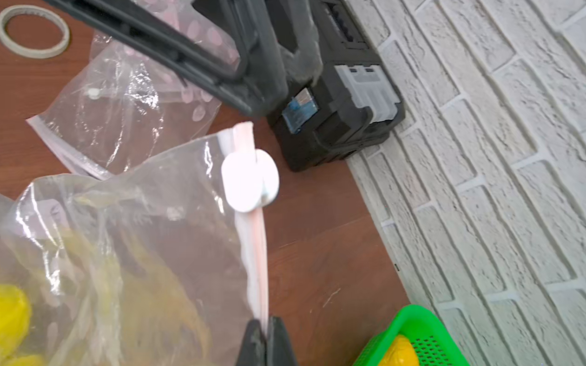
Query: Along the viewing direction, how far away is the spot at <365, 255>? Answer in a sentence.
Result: Relative to the camera, the spot at <365, 255> sits at a depth of 62.8 cm.
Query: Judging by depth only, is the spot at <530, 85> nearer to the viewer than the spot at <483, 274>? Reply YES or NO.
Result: YES.
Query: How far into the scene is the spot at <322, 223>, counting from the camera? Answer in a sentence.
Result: The depth of the spot at <322, 223> is 60.0 cm.
